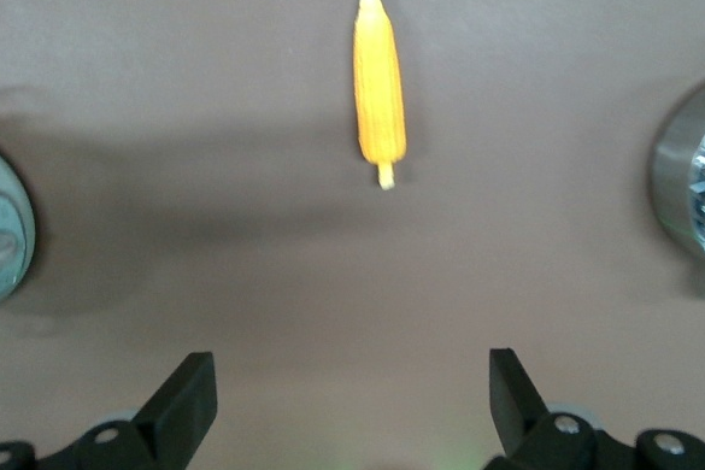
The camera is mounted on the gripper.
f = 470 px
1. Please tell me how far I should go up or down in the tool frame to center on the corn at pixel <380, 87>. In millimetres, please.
up 124 mm
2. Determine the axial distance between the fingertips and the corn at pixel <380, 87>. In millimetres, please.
roughly 333 mm
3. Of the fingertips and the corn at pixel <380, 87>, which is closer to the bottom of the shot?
the fingertips
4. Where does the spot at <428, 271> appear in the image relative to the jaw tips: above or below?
above
